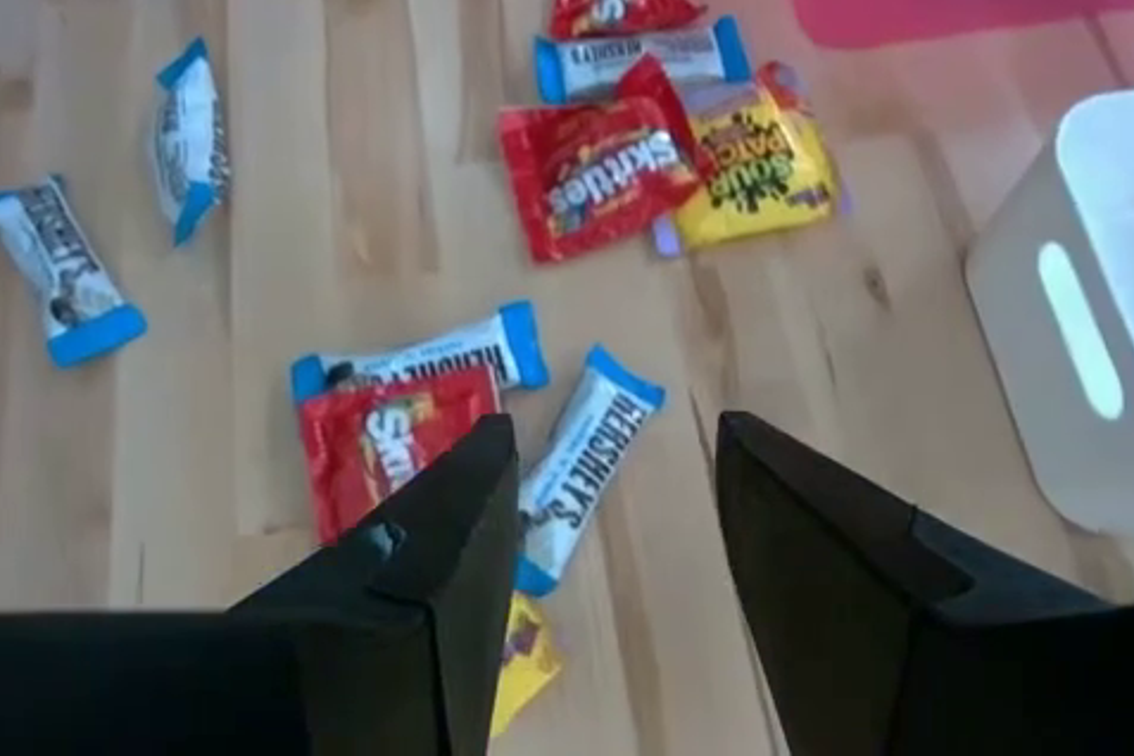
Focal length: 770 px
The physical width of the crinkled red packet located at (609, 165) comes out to 77mm.
